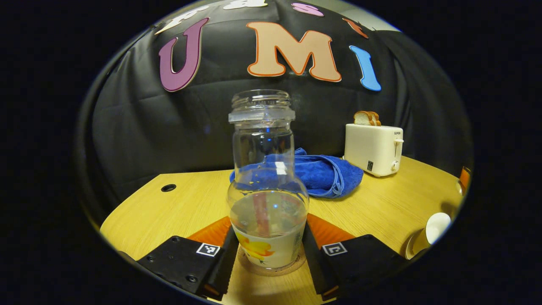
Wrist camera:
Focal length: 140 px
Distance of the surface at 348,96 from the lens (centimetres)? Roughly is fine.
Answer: ~41 centimetres.
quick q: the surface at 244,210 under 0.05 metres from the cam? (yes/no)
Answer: No.
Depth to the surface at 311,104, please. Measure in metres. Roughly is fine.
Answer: ~0.41 metres.
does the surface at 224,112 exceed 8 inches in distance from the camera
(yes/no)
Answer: Yes.
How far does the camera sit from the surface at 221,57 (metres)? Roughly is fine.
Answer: ~0.31 metres.
